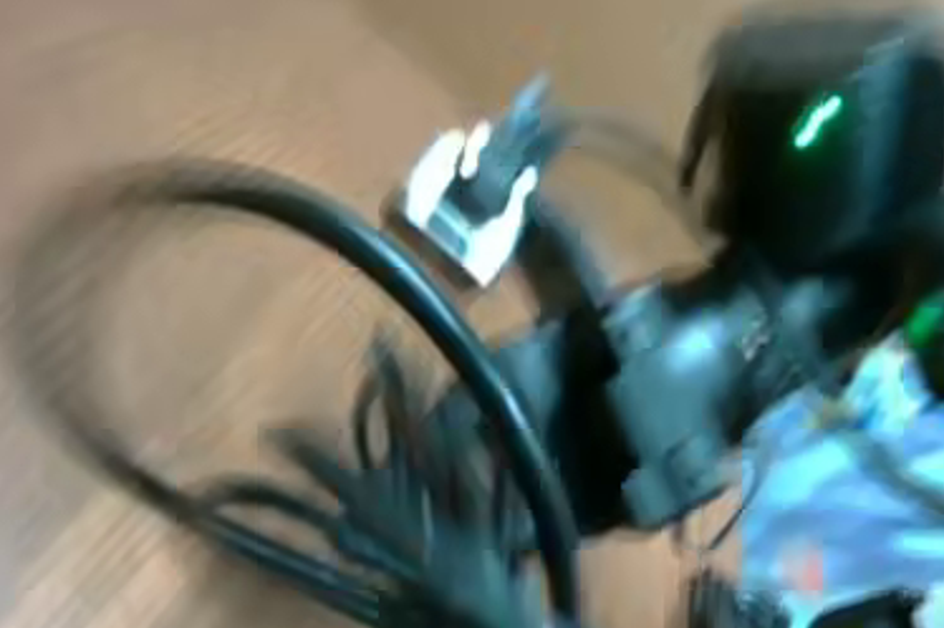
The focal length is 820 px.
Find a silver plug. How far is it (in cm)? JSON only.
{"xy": [468, 192], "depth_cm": 24.3}
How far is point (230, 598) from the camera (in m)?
0.380
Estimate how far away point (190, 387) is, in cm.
43.3
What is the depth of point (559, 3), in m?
0.813
